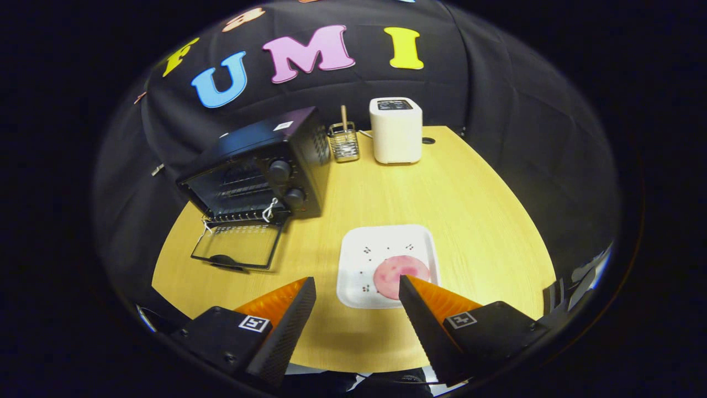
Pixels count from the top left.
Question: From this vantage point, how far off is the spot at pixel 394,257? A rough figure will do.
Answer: 11 inches

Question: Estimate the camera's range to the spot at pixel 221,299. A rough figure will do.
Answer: 10 inches

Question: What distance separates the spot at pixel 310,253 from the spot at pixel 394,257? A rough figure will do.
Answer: 6 inches

